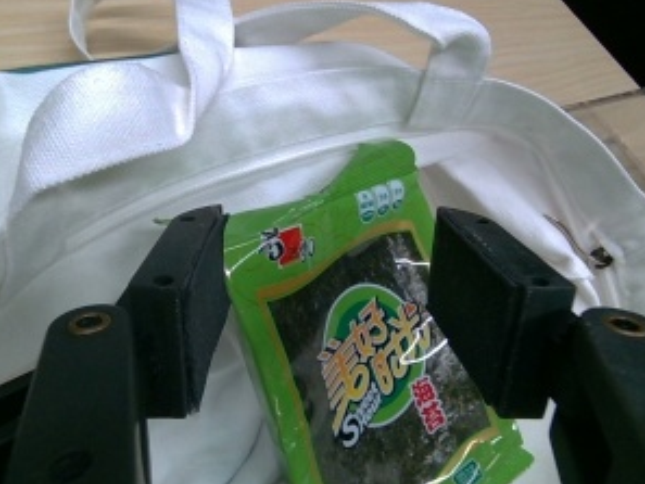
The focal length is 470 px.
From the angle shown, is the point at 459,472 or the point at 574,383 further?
the point at 459,472

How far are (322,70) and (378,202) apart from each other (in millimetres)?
59

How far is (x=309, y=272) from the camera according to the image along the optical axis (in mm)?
159

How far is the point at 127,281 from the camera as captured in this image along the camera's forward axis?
0.160 m

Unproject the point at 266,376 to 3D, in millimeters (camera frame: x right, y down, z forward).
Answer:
(-18, 42, 147)

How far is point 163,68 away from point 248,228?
5.7 cm

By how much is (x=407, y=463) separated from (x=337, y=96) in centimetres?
13.7

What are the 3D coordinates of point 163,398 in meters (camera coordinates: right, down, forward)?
(-0.027, 0.027, 0.079)

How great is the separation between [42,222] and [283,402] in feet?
0.297

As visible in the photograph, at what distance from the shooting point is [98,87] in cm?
12.4

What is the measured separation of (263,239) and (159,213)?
4.1cm

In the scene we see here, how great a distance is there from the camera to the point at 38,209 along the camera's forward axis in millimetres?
128

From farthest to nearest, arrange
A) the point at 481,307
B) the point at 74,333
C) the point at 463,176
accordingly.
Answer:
the point at 463,176 → the point at 481,307 → the point at 74,333

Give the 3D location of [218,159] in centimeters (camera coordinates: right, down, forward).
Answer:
(-3.8, -3.0, 16.8)

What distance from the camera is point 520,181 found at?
226 millimetres

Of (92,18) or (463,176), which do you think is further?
(92,18)

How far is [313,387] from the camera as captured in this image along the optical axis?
6.03 inches

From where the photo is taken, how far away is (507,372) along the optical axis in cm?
8.5

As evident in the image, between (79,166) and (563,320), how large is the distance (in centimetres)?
11.5

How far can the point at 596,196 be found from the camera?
21.0cm

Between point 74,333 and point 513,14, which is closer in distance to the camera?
point 74,333

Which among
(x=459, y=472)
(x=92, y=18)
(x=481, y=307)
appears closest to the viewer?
(x=481, y=307)

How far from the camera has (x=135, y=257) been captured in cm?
16.1
